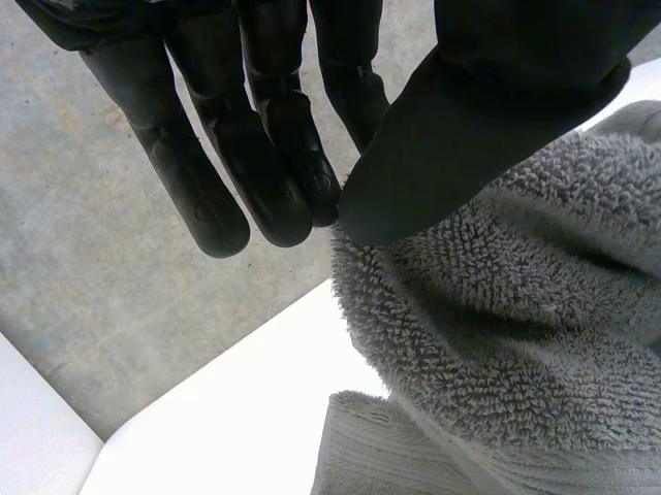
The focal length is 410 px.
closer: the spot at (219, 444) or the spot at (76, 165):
The spot at (219, 444).
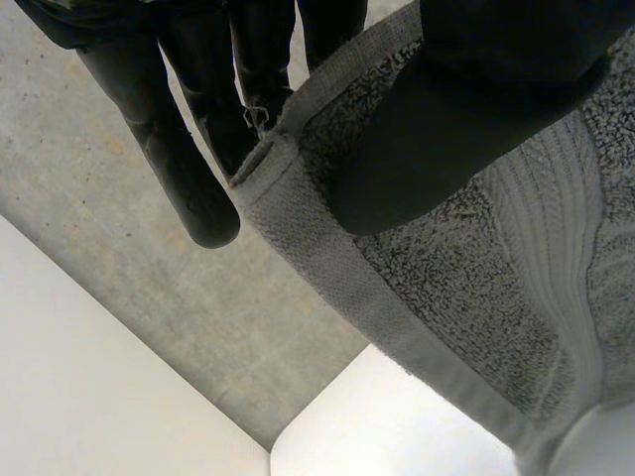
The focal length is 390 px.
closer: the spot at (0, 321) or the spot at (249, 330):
The spot at (0, 321).
